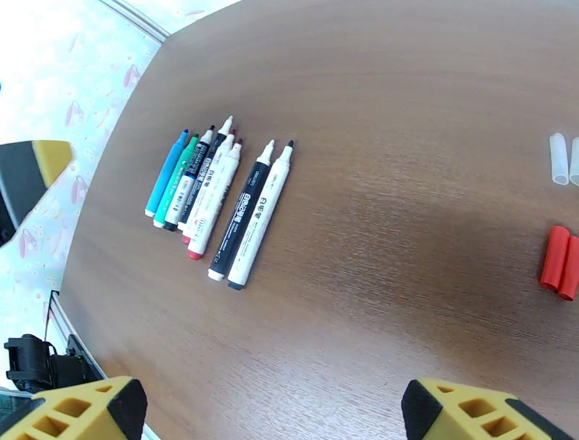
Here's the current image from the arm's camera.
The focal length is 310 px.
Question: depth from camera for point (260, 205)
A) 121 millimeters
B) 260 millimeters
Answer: B

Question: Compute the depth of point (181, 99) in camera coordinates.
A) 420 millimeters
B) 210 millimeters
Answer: A

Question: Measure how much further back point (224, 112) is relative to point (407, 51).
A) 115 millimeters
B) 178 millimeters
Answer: A

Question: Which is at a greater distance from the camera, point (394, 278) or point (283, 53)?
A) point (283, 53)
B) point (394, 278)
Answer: A

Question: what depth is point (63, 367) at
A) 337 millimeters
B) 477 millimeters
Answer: A

